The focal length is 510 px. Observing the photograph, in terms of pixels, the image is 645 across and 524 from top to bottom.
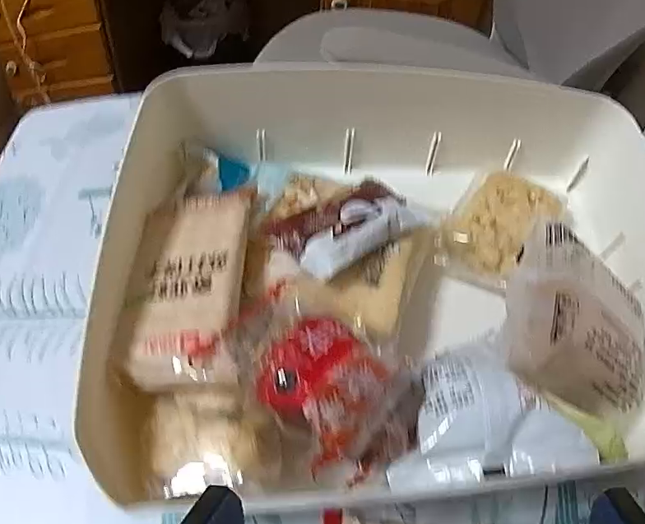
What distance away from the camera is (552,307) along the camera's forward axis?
0.222 metres

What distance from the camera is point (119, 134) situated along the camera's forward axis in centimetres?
39.1

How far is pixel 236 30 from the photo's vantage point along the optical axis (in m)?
1.384

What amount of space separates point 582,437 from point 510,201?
0.562 ft

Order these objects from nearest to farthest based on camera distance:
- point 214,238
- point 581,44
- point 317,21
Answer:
1. point 214,238
2. point 581,44
3. point 317,21

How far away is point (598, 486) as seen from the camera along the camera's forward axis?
9.49 inches

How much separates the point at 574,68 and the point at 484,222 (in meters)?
0.332

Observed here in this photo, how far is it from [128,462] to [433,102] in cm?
27.3

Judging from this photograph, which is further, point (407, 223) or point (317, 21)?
point (317, 21)

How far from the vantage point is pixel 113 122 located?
40.0 cm

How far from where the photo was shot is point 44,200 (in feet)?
1.162

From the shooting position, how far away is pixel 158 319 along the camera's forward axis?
22.2cm

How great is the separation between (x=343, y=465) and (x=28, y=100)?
1.374 meters

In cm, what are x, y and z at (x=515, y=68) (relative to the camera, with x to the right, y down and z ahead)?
(17.8, -19.8, 45.0)

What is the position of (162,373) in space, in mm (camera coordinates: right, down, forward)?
(-69, 45, 205)

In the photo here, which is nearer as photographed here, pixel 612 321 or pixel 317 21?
pixel 612 321

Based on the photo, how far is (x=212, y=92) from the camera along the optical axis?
305 mm

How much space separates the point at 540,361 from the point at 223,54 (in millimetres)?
1431

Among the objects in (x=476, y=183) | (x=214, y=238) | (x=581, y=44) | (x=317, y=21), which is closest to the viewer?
(x=214, y=238)

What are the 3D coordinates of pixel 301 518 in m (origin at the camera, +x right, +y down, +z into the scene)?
(-0.014, 0.128, 0.234)

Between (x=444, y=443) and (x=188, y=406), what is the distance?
112 mm

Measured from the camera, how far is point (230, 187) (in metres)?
0.319
